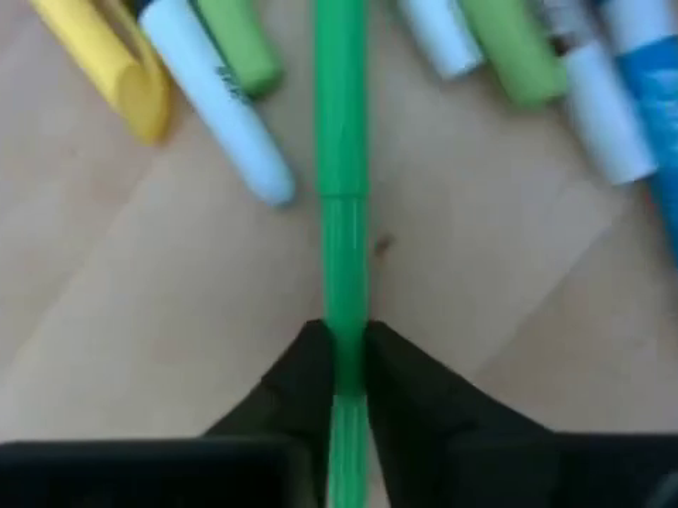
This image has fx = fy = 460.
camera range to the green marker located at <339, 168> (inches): 3.8
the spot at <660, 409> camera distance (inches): 4.4
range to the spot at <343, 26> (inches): 3.7
